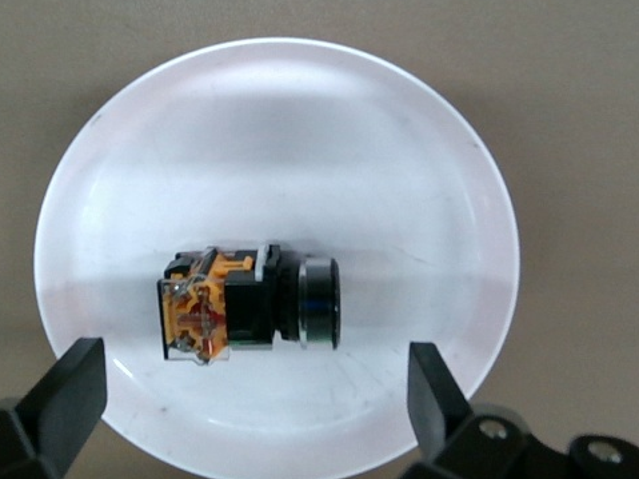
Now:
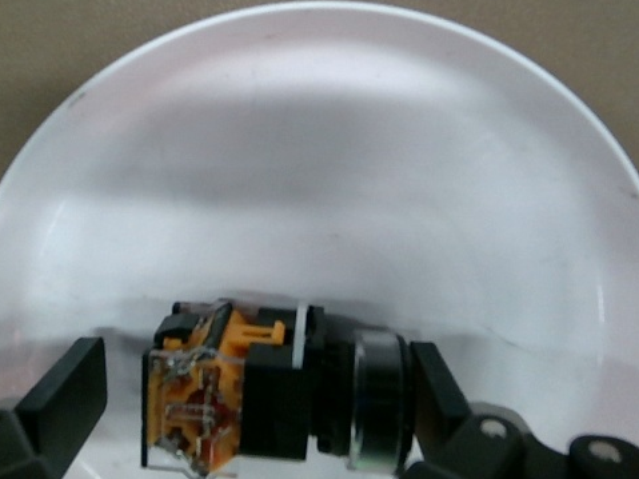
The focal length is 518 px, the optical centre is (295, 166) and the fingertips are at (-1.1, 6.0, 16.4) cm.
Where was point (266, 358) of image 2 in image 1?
[239, 278]
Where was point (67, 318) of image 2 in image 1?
[103, 271]
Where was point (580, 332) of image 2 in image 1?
[462, 247]
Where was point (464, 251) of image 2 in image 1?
[375, 196]
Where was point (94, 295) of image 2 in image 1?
[120, 254]
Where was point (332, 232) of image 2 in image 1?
[281, 192]
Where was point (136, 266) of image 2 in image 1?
[147, 229]
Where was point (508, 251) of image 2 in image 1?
[406, 194]
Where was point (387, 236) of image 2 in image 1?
[320, 191]
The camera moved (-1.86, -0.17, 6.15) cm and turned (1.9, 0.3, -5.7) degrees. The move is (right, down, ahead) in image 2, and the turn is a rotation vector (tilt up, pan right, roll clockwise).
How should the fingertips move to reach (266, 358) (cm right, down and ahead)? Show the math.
In image 1: (239, 278)
Lens distortion: small
Corrected for the turn = (239, 278) rotated by (-1.9, -0.3, 5.7) degrees = (224, 290)
Shift in y = 290 − 358 = -68 px
Pixels from centre = 290 − 166 = 124 px
Depth = (focal length × move down − pixels from centre × move ahead) ÷ shift = (518 × (-0.17) − 124 × 6.15) ÷ (-68) = (-88.06 − 762.6) ÷ (-68) = -850.66 ÷ (-68) = 12.5 cm
Right of the camera = (x − centre x) × depth ÷ focal length = (266 − 295) × 12.5 ÷ 518 = -0.7 cm
Down from the camera = (y − centre y) × depth ÷ focal length = (358 − 166) × 12.5 ÷ 518 = 4.6 cm
From the fingertips = (right, down, depth) − fingertips = (-0.7, 4.6, 12.5) − (-1.1, 6.0, 16.4) = (0.4, -1.4, -3.9) cm
Is that point where the fingertips would close? maybe
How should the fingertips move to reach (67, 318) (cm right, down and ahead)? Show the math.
In image 1: (103, 271)
Lens distortion: small
Corrected for the turn = (103, 271) rotated by (-1.9, -0.3, 5.7) degrees = (88, 269)
Shift in y = 269 − 318 = -49 px
Pixels from centre = 269 − 166 = 103 px
Depth = (focal length × move down − pixels from centre × move ahead) ÷ shift = (518 × (-0.17) − 103 × 6.15) ÷ (-49) = (-88.06 − 633.45) ÷ (-49) = -721.51 ÷ (-49) = 14.7 cm
Right of the camera = (x − centre x) × depth ÷ focal length = (67 − 295) × 14.7 ÷ 518 = -6.5 cm
Down from the camera = (y − centre y) × depth ÷ focal length = (318 − 166) × 14.7 ÷ 518 = 4.3 cm
From the fingertips = (right, down, depth) − fingertips = (-6.5, 4.3, 14.7) − (-1.1, 6.0, 16.4) = (-5.4, -1.7, -1.7) cm
Is that point where the fingertips would close? no
